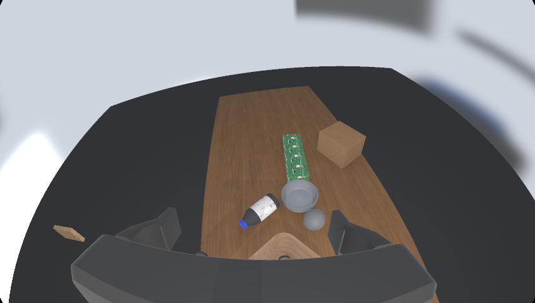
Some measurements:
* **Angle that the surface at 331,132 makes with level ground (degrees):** 0 degrees
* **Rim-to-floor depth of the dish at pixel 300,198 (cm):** 4 cm
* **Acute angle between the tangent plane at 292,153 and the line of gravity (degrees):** 90 degrees
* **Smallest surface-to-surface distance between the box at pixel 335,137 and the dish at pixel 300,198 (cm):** 17 cm
